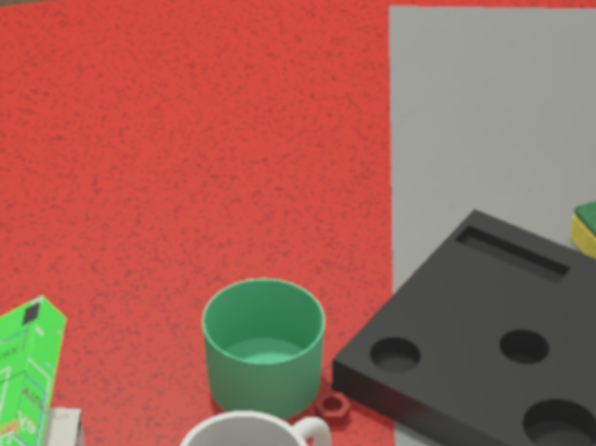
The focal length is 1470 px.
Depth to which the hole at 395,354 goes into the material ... 1.4 cm
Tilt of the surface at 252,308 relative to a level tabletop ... 88°
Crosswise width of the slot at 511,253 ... 2.0 cm
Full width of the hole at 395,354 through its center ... 3.2 cm
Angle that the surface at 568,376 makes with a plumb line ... 90°
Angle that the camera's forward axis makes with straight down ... 50°
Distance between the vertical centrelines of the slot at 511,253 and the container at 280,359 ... 18.6 cm
